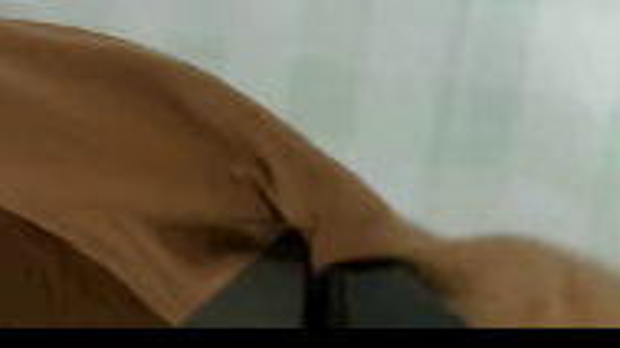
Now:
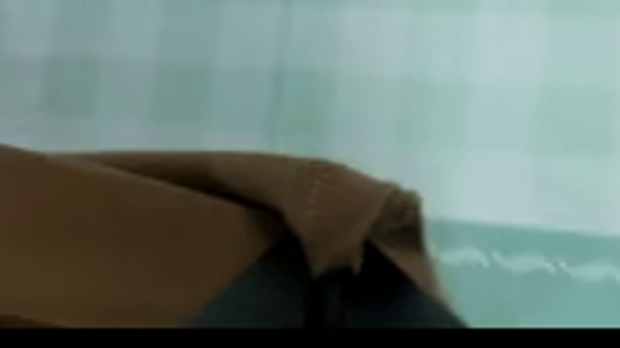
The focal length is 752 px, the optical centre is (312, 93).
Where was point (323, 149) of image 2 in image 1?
[500, 220]
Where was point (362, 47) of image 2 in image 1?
[565, 88]
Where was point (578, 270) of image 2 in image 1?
out of view
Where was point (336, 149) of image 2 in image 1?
[518, 222]
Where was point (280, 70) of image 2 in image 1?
[450, 107]
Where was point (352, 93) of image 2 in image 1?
[546, 150]
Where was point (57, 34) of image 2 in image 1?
[179, 33]
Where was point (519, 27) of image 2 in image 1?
out of view
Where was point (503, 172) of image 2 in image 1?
out of view
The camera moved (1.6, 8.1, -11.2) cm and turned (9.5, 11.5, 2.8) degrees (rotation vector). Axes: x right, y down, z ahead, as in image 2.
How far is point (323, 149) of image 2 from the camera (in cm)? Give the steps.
Match in image 1: (500, 220)
Lens distortion: small
With the camera's turn undone = (500, 220) rotated by (-9.5, -11.5, -2.8) degrees = (359, 342)
Parallax in y = 342 - 149 = 193 px
Pixels from centre = 342 - 93 = 249 px
Depth = (focal length · move down - pixels from centre · move ahead) / parallax = (752 · 8.1 - 249 · (-11.2)) / 193 = (6091.2 - (-2788.8)) / 193 = 8880 / 193 = 46.0 cm
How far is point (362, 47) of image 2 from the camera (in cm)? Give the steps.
Match in image 1: (565, 88)
Lens distortion: small
With the camera's turn undone = (565, 88) rotated by (-9.5, -11.5, -2.8) degrees = (410, 203)
Parallax in y = 203 - 47 = 156 px
Pixels from centre = 203 - 93 = 110 px
Depth = (focal length · move down - pixels from centre · move ahead) / parallax = (752 · 8.1 - 110 · (-11.2)) / 156 = (6091.2 - (-1232)) / 156 = 7323.2 / 156 = 46.9 cm
